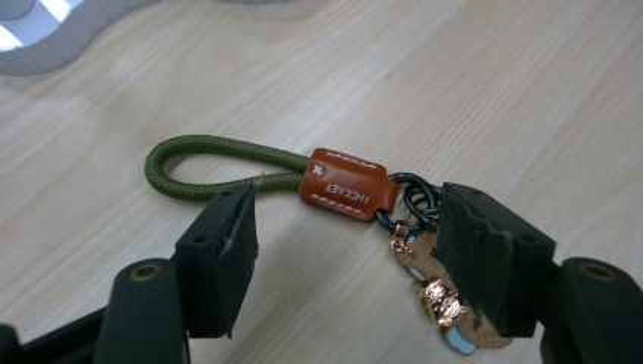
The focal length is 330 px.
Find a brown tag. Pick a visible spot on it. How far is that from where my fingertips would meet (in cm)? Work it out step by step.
Where the fingertips would meet: pixel (349, 203), depth: about 11.4 cm
Brown tag: pixel (345, 184), depth: about 13.0 cm
Ahead = object depth - fingertip depth = 13.0 - 11.4 = 1.6 cm
Right of the fingertips: about 0.0 cm
Down from the fingertips: about -0.7 cm
Total distance = sqrt(ahead^2 + right^2 + down^2) = sqrt(1.6^2 + 0.0^2 + (-0.7)^2) = 1.7 cm
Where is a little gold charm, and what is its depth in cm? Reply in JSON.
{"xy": [443, 302], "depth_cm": 12.5}
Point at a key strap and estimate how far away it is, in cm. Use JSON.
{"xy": [228, 163], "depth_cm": 14.2}
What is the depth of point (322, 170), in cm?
13.1
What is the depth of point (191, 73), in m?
0.154
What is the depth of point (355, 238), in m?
0.135
